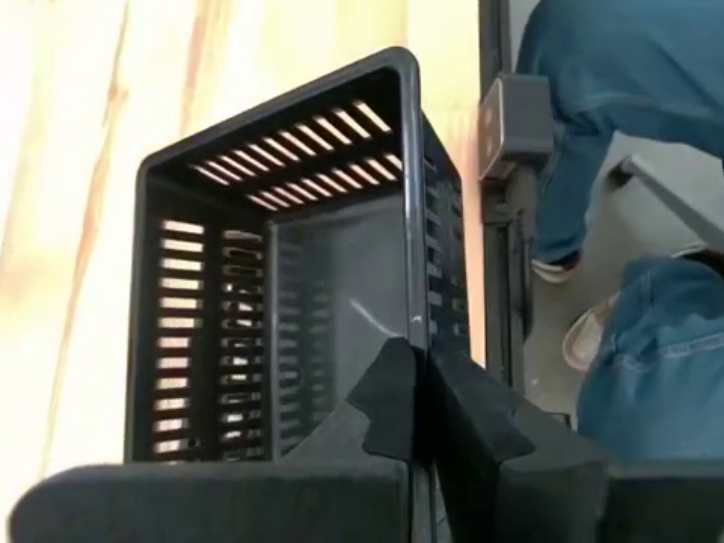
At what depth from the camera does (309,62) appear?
0.315 meters

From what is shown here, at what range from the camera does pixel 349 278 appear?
19.0 cm

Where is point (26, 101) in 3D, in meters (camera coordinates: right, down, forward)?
(-0.215, -0.109, 0.318)

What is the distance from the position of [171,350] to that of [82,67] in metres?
0.248

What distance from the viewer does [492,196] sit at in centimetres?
27.8

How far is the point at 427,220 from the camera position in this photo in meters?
0.117

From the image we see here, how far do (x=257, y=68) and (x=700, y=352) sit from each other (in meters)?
0.449

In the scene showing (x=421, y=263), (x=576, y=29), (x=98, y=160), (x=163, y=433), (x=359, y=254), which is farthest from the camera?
(x=576, y=29)

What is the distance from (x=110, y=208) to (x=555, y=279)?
3.160ft

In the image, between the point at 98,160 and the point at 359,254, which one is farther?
the point at 98,160

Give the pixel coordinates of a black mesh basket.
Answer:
(284,287)

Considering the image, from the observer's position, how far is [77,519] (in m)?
0.037

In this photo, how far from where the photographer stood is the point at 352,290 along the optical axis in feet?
0.616

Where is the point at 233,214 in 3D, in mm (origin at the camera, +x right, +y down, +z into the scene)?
(-53, -23, 204)

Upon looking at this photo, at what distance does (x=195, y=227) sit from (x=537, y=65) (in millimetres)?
554

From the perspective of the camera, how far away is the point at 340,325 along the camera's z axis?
0.188 meters

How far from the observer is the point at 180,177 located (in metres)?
0.183

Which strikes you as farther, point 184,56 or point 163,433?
point 184,56
